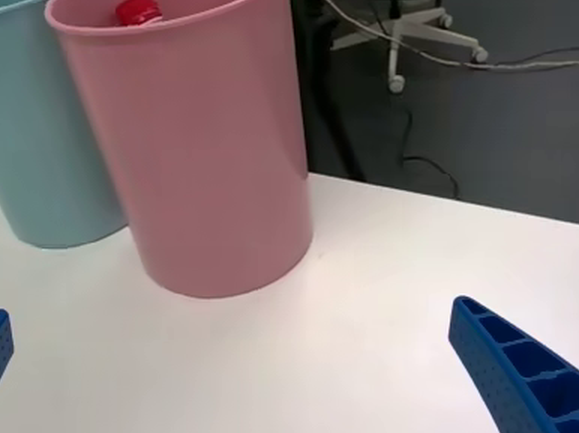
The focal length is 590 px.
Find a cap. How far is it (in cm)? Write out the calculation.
Position in the image: (140, 8)
Endpoints: (115, 16), (156, 6)
Size in the image = √((156 - 115)² + (16 - 6)²) = 42 px
Actual size ≈ 3.3 cm
Distance = focal length × actual size / size in the image = 590 × 3.3 / 42 = 46.4 cm
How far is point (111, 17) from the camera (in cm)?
45.3
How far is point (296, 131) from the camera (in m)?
0.411
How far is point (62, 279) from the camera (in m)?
0.492
